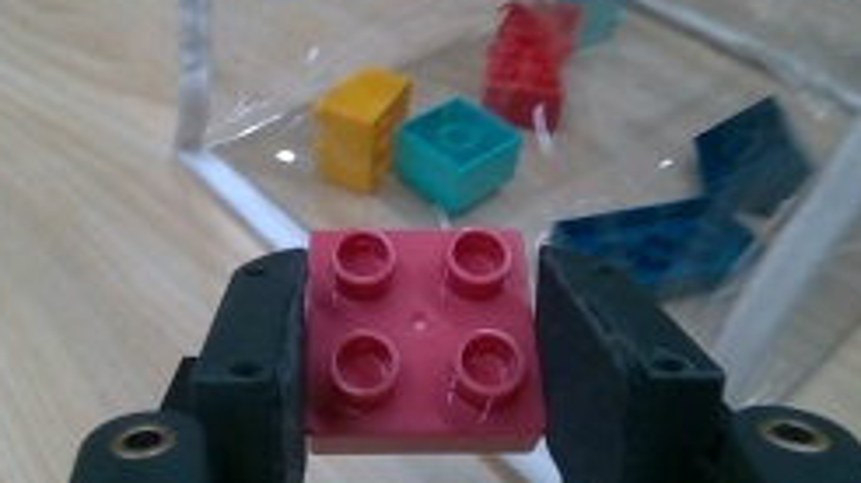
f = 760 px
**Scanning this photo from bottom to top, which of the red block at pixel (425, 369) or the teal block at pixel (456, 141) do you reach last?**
The teal block.

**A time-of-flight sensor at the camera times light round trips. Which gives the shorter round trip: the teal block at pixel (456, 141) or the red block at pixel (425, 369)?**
The red block.

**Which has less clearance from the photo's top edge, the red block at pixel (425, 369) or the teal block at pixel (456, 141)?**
The teal block.

